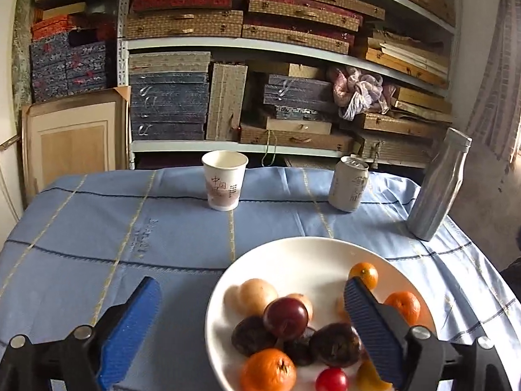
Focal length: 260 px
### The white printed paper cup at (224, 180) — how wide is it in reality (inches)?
Approximately 2.5 in

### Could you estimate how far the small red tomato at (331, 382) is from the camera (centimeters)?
Approximately 17.5 cm

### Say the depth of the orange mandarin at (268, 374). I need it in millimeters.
Approximately 169 mm

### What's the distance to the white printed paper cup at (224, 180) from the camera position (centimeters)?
Approximately 39.2 cm

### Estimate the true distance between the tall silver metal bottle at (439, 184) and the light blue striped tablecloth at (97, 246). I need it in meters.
Approximately 0.563 m

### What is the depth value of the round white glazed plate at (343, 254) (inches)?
Approximately 12.8 in

